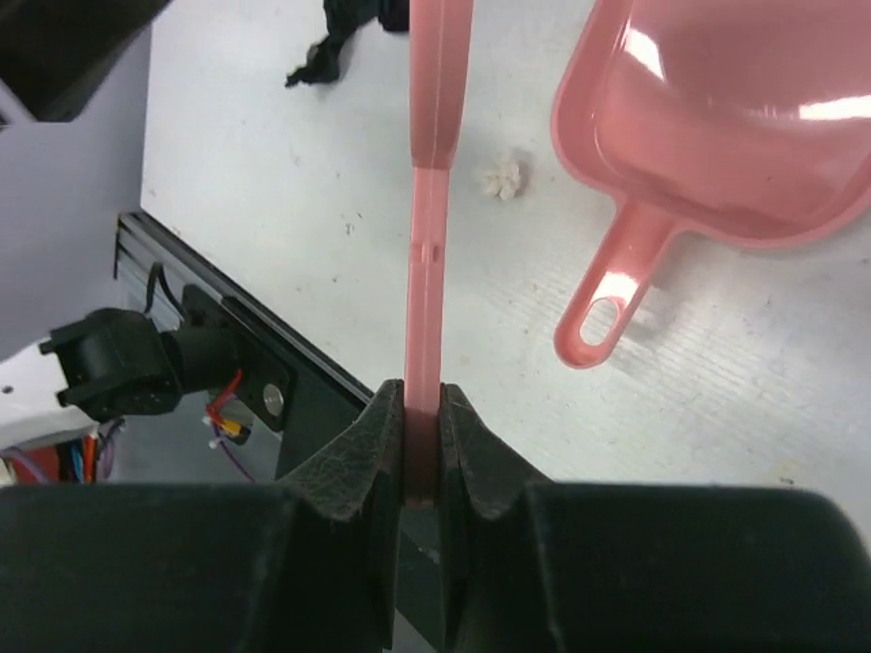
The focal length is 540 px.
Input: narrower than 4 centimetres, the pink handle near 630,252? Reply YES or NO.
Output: YES
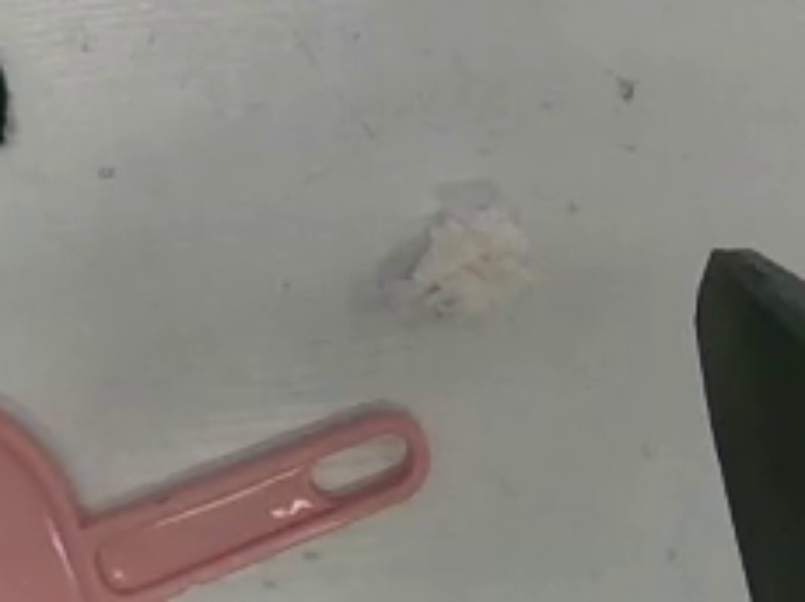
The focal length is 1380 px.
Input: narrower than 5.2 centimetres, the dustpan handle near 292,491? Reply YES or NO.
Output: YES
